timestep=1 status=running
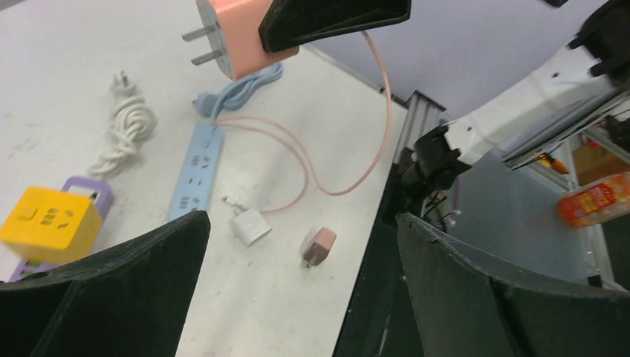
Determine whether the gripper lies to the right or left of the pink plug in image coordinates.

right

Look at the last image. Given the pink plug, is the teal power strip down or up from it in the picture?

down

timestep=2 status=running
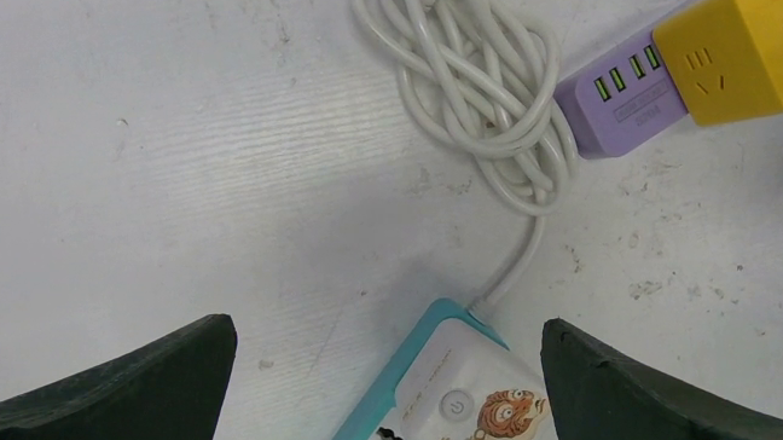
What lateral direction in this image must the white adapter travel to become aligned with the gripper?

left

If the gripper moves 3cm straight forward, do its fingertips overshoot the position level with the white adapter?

yes

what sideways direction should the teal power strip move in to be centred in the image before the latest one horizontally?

right

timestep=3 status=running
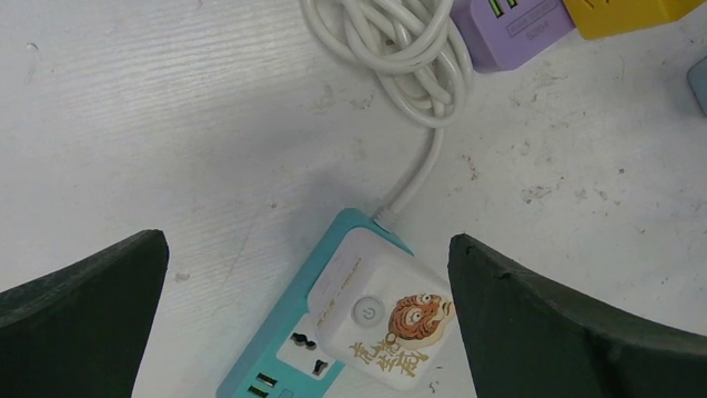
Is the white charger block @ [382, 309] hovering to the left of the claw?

no

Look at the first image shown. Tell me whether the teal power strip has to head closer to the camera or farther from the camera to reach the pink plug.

closer

